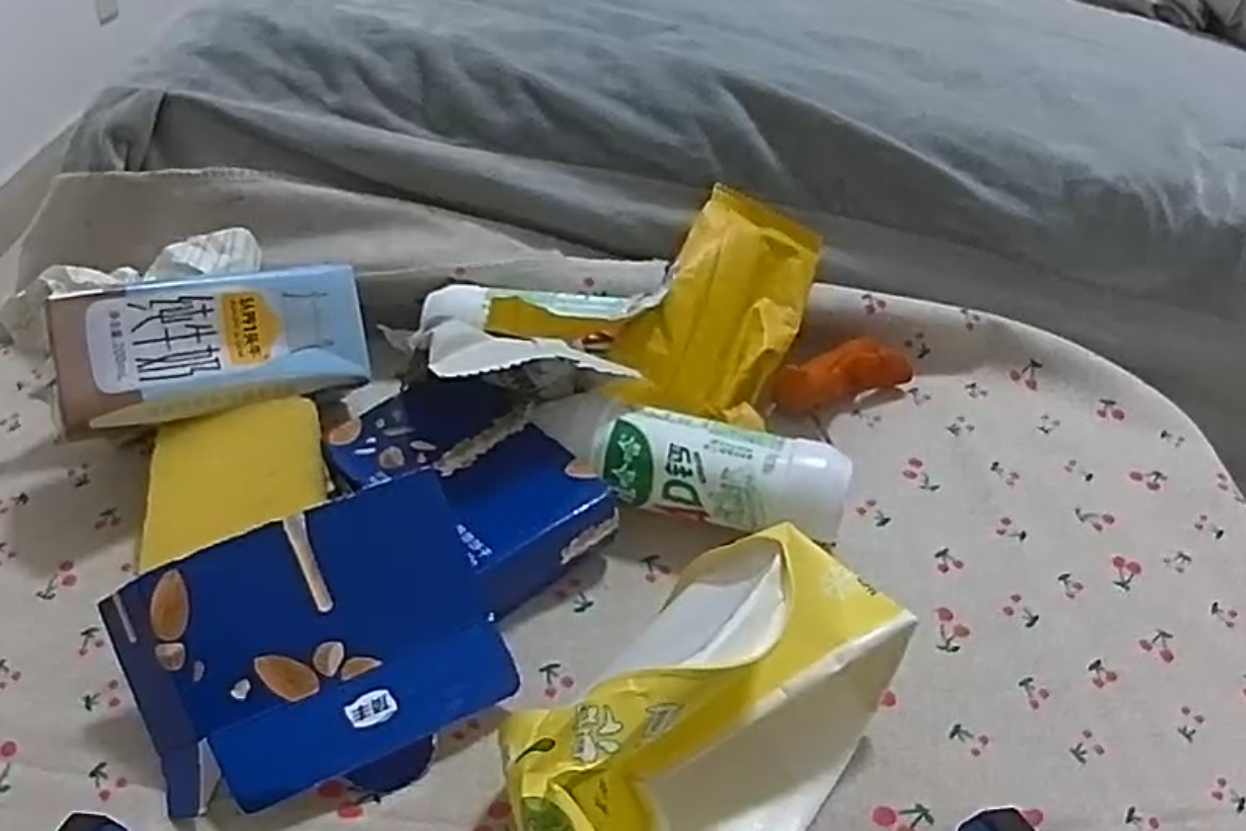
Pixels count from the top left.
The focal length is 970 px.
To increase the gap between the yellow sponge and the white bottle at pixel (686, 466) by moving only the yellow sponge, do I sweep it left or right in the image? Answer: Left
If the yellow sponge were shoved to the left across the picture, would it head toward the middle or the edge? Answer: The edge
